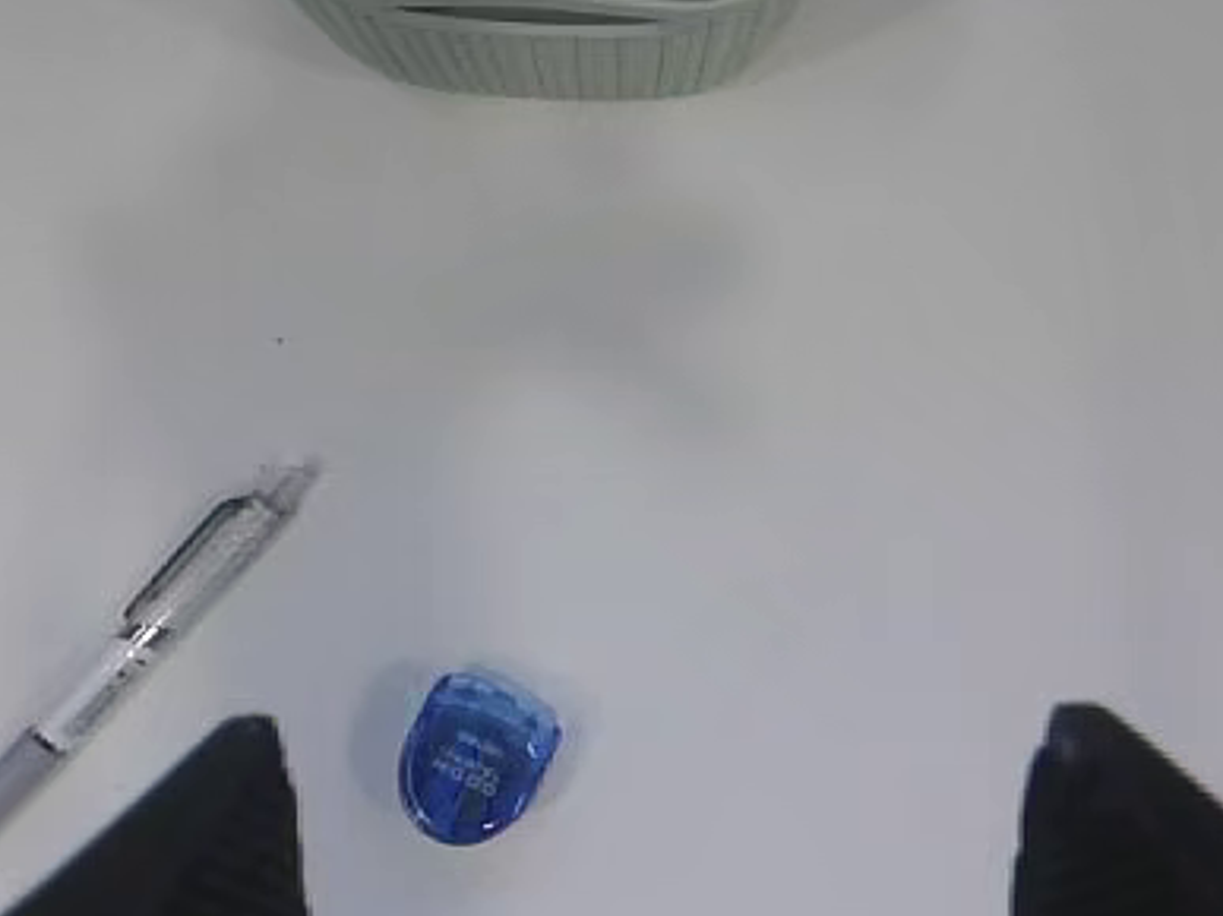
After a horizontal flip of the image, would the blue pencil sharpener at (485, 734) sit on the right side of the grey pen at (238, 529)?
no

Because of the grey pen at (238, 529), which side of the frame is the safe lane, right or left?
right

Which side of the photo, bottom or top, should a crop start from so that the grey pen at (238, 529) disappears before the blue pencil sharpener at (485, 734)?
top

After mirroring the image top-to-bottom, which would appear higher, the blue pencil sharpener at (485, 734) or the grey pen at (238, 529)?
the blue pencil sharpener

